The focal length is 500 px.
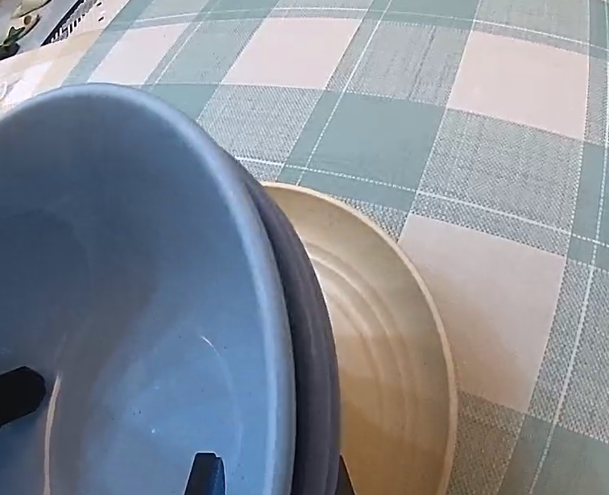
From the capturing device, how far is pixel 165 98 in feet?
1.208

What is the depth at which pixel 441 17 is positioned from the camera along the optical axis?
32.5cm

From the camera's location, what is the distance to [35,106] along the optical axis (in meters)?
0.124

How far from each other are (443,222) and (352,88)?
11.8 cm

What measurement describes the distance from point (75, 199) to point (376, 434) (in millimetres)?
139

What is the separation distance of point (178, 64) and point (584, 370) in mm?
363

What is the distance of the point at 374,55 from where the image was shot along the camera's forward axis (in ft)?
1.052

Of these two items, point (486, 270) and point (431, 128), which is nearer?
point (486, 270)

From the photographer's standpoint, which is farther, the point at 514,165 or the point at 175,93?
the point at 175,93

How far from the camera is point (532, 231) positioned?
0.749 ft

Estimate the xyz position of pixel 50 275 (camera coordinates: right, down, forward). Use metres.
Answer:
(-0.094, 0.007, 0.167)

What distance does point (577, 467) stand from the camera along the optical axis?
0.556 ft

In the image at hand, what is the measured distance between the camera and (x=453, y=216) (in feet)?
0.802

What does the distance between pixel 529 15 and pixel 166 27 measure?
316mm

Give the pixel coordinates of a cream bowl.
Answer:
(388,324)

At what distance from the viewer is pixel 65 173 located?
0.143m

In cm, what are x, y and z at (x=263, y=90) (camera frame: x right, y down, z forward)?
(-2.6, -11.1, 33.4)

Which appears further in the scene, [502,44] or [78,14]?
[78,14]
